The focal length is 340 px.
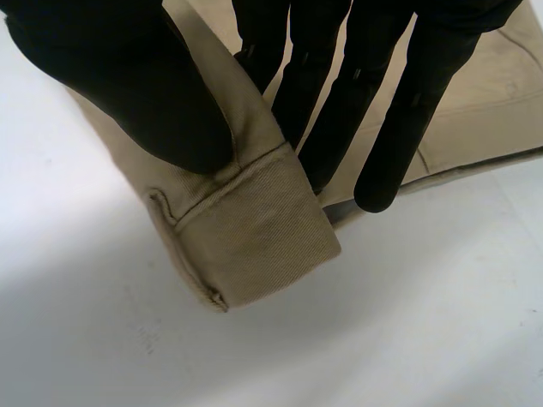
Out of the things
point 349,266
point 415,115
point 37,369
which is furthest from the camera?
point 349,266

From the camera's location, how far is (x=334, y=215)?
19.1 centimetres

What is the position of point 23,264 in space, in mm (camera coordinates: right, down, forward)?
(-110, 27, 147)

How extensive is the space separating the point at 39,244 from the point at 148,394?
0.08 metres

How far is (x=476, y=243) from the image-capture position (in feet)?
0.69

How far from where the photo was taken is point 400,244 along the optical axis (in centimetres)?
19.7

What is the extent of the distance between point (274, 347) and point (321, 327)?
2.6cm

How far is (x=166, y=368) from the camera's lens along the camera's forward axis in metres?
0.15

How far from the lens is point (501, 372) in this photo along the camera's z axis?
0.19m

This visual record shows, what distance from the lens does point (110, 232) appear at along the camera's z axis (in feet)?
0.52

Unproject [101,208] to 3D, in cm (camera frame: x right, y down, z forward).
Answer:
(-8.1, 0.3, 16.1)

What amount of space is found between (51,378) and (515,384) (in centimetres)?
23.7

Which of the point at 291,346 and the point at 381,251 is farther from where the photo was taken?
the point at 381,251

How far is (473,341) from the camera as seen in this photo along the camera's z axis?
192 mm

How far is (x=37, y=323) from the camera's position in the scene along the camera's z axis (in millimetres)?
143

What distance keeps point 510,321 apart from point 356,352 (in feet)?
0.34

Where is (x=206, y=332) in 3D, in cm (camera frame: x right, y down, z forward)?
(-3.1, 6.1, 15.8)

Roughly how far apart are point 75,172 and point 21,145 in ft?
0.09

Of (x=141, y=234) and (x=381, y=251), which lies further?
(x=381, y=251)

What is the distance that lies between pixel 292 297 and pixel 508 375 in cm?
13.4

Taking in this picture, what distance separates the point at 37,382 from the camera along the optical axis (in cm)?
13.8

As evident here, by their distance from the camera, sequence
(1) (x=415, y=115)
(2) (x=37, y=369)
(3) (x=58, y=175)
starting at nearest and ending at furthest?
1. (1) (x=415, y=115)
2. (2) (x=37, y=369)
3. (3) (x=58, y=175)

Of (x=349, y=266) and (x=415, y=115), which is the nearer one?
(x=415, y=115)
